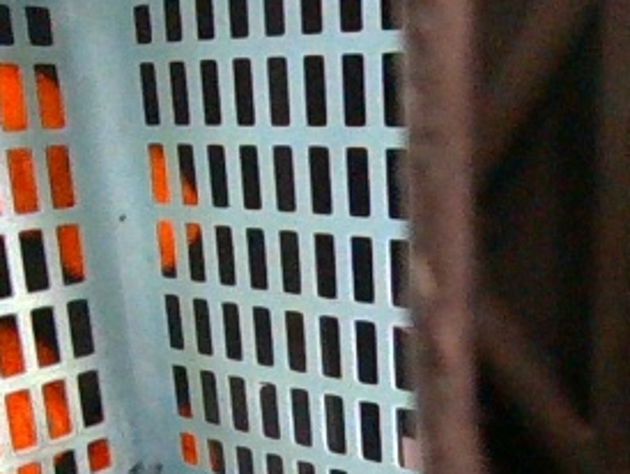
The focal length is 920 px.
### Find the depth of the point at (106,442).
approx. 35.0 centimetres

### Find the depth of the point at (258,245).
approx. 30.7 centimetres

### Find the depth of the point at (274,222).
approx. 30.1 centimetres

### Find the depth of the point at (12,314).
approx. 32.3 centimetres

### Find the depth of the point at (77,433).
approx. 34.4 centimetres

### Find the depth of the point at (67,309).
approx. 33.6 centimetres

